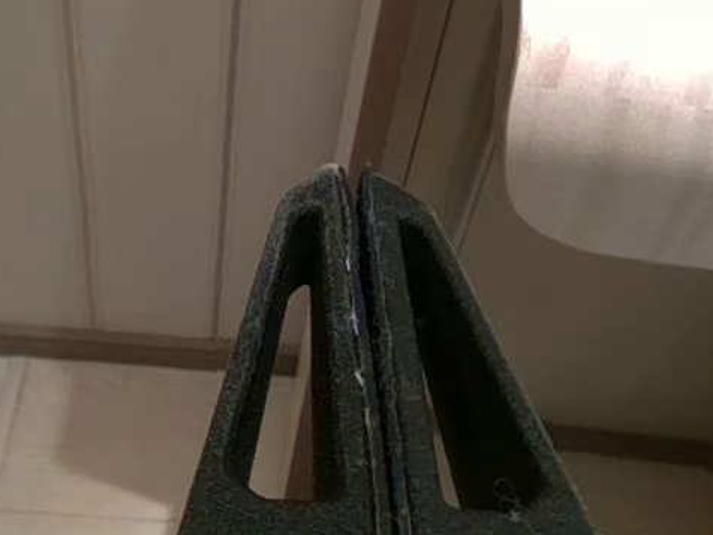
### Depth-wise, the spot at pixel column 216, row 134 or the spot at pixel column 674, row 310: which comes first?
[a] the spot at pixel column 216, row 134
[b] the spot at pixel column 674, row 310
[a]

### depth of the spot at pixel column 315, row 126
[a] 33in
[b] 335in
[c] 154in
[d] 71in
[a]

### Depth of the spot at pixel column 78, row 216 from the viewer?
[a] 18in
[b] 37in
[b]

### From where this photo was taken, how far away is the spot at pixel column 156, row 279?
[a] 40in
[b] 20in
[a]

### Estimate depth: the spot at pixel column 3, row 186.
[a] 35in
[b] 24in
[a]

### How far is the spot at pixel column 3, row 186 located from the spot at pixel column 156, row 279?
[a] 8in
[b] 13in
[a]

